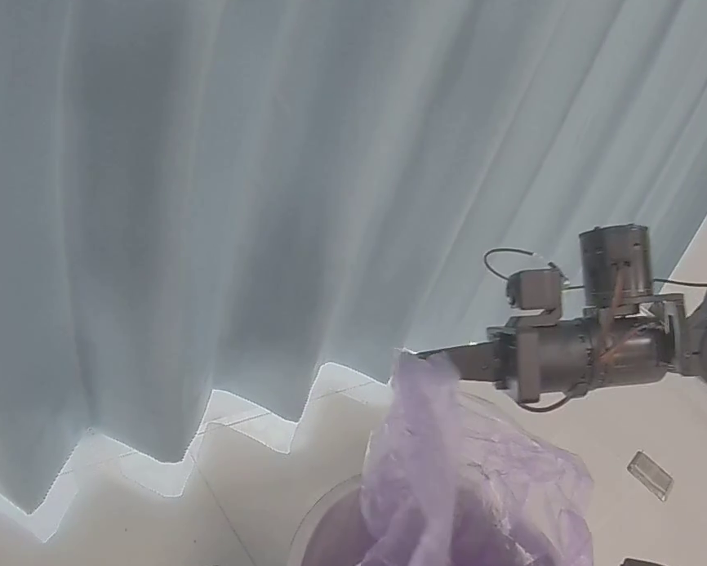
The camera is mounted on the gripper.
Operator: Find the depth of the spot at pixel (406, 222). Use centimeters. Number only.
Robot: 65.9
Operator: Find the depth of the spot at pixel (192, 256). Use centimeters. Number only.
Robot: 41.4
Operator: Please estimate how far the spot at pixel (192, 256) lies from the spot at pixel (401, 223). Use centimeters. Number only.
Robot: 34.6
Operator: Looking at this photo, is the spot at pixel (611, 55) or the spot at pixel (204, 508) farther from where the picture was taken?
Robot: spot at pixel (611, 55)
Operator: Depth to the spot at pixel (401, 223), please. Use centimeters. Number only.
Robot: 66.3
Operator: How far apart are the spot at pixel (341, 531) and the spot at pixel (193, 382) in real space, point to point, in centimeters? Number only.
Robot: 28.9
